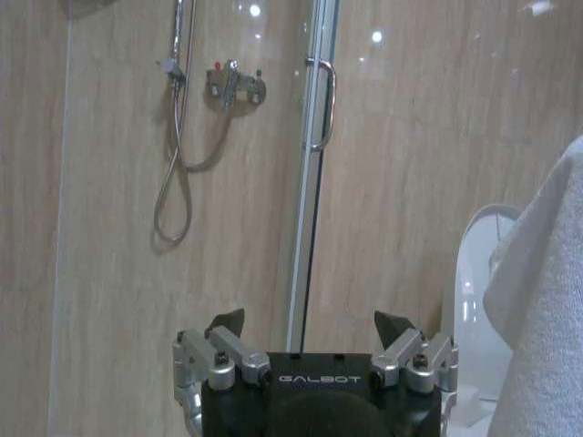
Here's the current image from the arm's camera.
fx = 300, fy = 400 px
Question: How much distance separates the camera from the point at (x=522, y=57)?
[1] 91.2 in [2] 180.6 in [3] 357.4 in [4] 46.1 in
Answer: [4] 46.1 in

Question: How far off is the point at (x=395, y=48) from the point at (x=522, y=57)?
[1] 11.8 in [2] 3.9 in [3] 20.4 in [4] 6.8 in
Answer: [3] 20.4 in

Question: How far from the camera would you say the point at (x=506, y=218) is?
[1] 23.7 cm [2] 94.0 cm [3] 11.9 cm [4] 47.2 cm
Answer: [2] 94.0 cm

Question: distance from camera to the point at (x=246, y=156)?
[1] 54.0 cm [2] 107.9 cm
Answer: [2] 107.9 cm

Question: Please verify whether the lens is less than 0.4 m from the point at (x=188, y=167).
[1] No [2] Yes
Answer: [1] No

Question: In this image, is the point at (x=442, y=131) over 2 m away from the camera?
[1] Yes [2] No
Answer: [2] No

